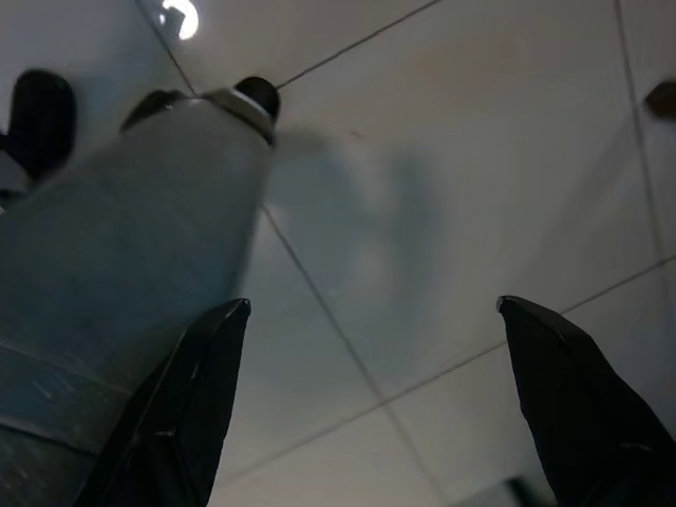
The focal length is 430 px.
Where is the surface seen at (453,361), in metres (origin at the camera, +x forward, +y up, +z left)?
(0.775, -0.205, -0.212)

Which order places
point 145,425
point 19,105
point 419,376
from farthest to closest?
point 419,376
point 19,105
point 145,425

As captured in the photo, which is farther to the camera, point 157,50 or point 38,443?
point 157,50

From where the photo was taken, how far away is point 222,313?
0.095 m

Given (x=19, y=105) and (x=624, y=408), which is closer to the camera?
(x=624, y=408)

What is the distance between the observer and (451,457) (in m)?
0.829

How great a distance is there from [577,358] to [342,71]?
0.543 meters

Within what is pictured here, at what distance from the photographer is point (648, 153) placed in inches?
27.36

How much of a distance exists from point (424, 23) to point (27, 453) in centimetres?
60.8

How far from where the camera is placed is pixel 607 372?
0.259 ft

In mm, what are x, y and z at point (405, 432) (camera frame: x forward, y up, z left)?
(803, -345, -129)

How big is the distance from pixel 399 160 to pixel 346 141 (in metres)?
0.081

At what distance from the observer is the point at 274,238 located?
630 millimetres

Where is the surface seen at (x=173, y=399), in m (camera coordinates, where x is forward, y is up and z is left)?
(0.073, -0.026, 0.028)

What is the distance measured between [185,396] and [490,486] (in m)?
0.960

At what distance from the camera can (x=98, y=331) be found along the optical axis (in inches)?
3.72

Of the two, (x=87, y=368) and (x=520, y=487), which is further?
(x=520, y=487)

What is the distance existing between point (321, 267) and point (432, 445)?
0.433 meters

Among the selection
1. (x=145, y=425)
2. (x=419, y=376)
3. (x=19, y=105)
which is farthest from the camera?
(x=419, y=376)

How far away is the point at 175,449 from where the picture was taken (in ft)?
0.227

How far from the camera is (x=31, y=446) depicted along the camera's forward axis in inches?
3.00

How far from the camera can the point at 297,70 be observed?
55.2 centimetres

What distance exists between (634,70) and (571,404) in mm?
737
